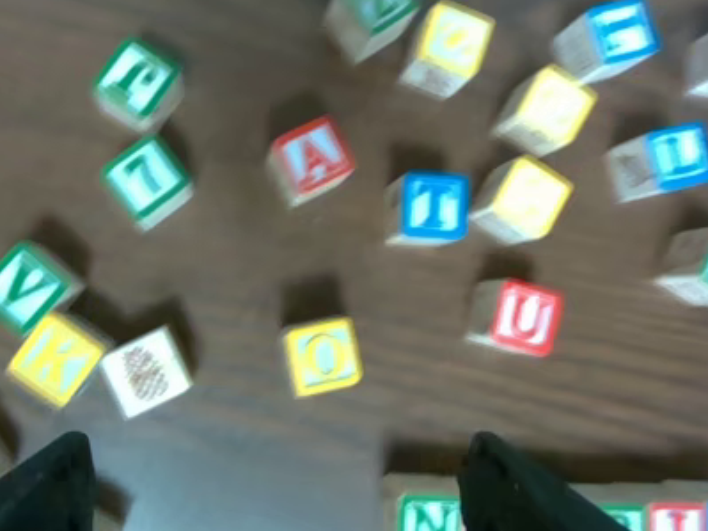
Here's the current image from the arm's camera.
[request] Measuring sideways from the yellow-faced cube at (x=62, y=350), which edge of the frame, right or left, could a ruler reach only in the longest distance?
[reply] right
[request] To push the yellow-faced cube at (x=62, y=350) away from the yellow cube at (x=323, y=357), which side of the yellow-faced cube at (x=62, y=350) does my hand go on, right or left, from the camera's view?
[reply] right
